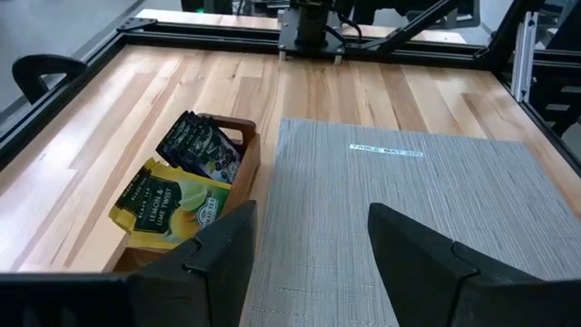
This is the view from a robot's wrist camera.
Reading the picture downward from its upper edge, which comes last, the yellow sachet located at 168,202 or the dark sachet located at 198,143?
The yellow sachet
Sorting by position in the frame with the highest in the image listed first, which of the yellow sachet located at 168,202 or the dark sachet located at 198,143 comes first?
The dark sachet
